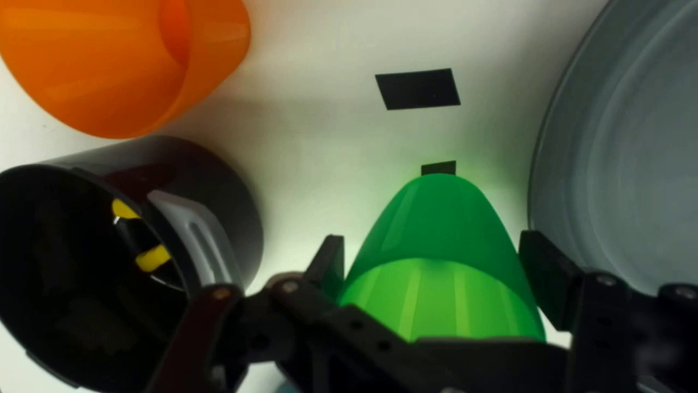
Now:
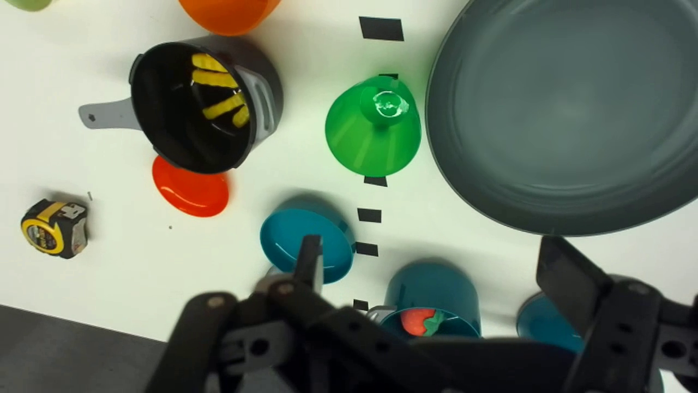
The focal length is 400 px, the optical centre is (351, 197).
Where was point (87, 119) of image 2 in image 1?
out of view
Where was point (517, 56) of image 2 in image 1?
[689, 100]
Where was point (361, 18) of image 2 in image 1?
[379, 78]
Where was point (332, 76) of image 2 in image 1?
[341, 179]
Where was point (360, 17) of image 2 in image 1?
[378, 75]
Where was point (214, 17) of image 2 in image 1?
[99, 109]
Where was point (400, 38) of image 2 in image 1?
[454, 100]
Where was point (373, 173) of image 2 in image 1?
hidden
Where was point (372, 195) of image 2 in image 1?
hidden
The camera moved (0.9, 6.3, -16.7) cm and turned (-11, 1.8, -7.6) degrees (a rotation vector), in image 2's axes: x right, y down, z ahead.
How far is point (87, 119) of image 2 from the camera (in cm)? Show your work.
In image 1: out of view, so can't triangulate
Depth ~ 38.0 cm
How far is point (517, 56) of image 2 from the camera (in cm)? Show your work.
In image 1: (689, 100)
Lens distortion: small
Corrected for the turn = (689, 100) rotated by (11, -1.8, 7.6) degrees = (701, 66)
Disparity in x = 701 - 517 = 184 px
Pixels from centre = 701 - 351 = 350 px
Depth = (focal length * move right - pixels from centre * move ahead) / disparity = (400 * 0.9 - 350 * (-16.7)) / 184 = (360 - (-5845)) / 184 = 6205 / 184 = 33.7 cm
